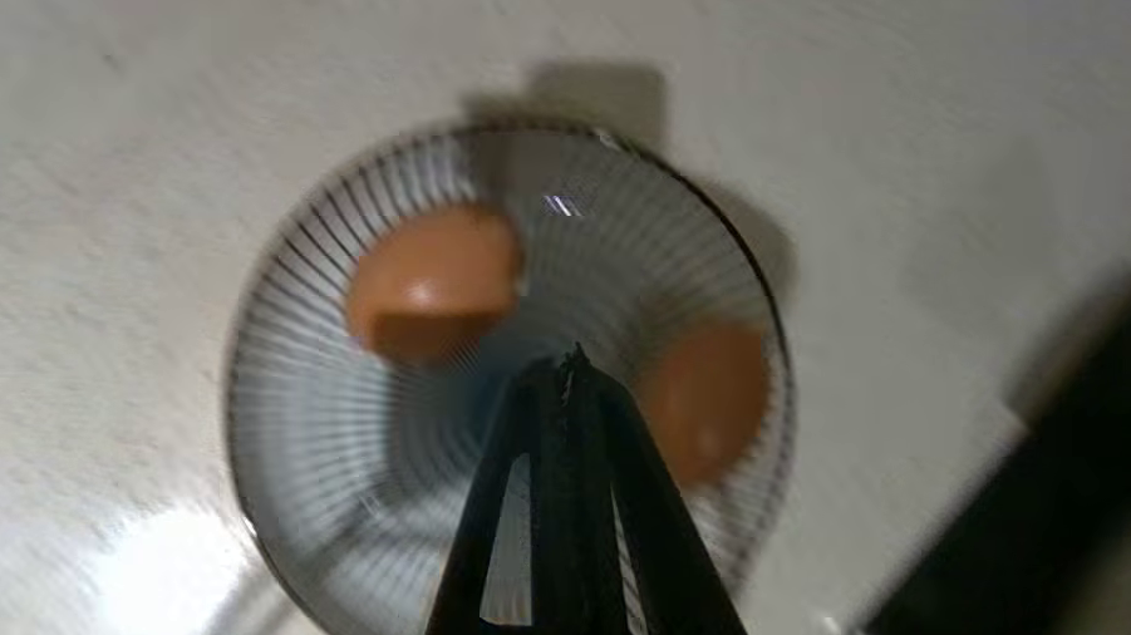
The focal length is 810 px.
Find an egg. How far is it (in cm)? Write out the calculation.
Location: (706, 380)
Edges: (682, 333), (740, 455)
Apparent span = √((740 − 682)² + (455 − 333)²) = 135 px
True span ≈ 4.1 cm
Depth = focal length × true span ÷ apparent span = 810 × 4.1 ÷ 135 = 24.6 cm
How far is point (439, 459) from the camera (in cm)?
26.2
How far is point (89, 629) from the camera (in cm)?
24.8
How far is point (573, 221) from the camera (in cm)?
25.9
